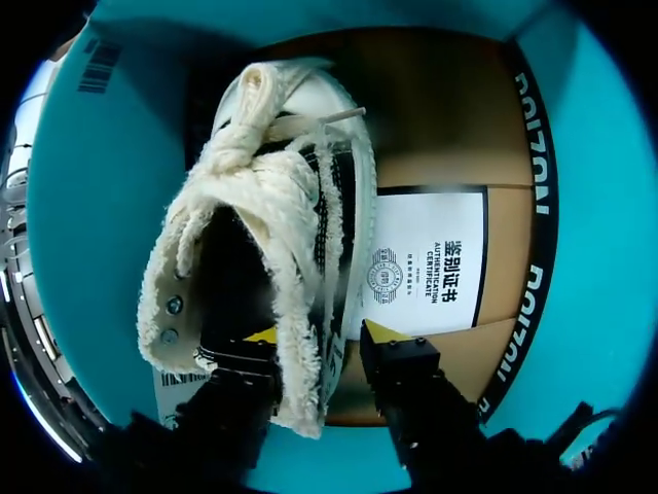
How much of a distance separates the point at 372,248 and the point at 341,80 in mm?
126

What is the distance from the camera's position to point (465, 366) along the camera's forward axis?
0.148 m

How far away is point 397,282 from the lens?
150 mm

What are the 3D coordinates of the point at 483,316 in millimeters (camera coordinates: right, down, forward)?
(127, 59, 139)

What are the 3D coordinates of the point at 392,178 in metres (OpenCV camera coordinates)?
(0.041, -0.044, 0.135)

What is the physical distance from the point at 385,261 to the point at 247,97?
5.07 inches

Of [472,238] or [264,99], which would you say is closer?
[264,99]

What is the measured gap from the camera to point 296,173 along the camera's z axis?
68 millimetres

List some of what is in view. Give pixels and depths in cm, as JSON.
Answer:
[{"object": "white paper card", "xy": [432, 258], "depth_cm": 14.1}]

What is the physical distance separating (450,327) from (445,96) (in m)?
0.178

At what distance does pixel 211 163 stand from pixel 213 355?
7.9cm

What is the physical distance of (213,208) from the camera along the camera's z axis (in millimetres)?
69

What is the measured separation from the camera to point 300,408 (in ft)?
0.174

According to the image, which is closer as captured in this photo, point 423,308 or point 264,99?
point 264,99

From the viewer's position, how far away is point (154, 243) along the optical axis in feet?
0.311

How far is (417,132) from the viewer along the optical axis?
124 millimetres

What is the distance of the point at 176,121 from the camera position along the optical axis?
10.3 cm

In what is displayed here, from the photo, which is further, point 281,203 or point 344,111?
point 344,111
